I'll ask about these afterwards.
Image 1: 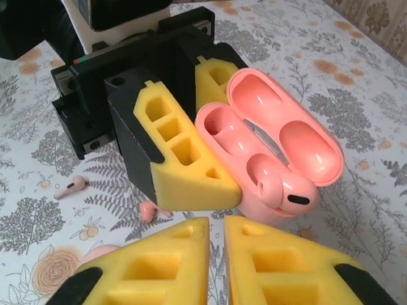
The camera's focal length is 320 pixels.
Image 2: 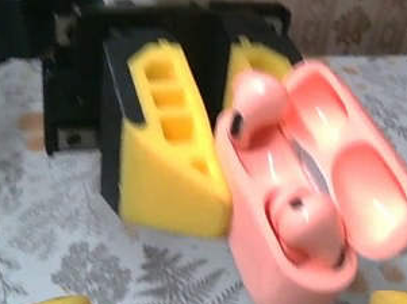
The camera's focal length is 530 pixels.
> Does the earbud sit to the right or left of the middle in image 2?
right
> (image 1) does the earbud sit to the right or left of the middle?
left
